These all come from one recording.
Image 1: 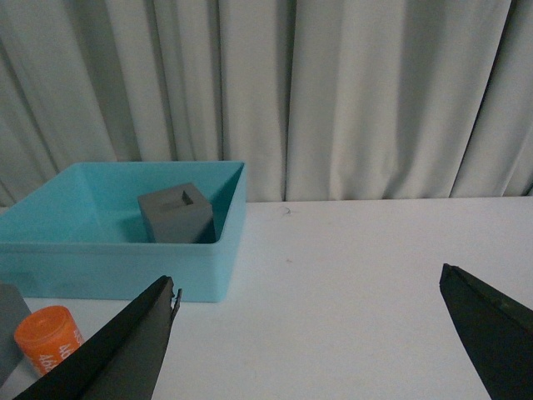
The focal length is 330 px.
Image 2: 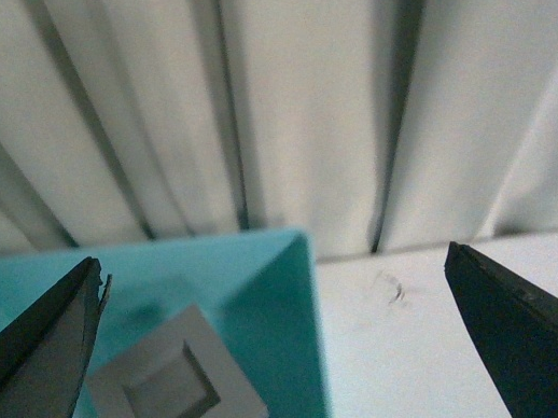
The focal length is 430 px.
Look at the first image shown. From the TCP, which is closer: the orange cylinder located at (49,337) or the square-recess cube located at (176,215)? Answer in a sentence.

Weighing the orange cylinder located at (49,337) against the square-recess cube located at (176,215), the one closer to the hand is the orange cylinder.

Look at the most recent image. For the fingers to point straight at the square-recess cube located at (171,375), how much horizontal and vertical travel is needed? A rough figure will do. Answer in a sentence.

The in-plane displacement between the gripper axis and the square-recess cube located at (171,375) amounts to 40 millimetres to the left and 184 millimetres down.

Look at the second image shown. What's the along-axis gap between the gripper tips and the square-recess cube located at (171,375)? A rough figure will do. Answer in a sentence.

The forward distance from the fingertips along the approach axis to the square-recess cube located at (171,375) is 93 millimetres.

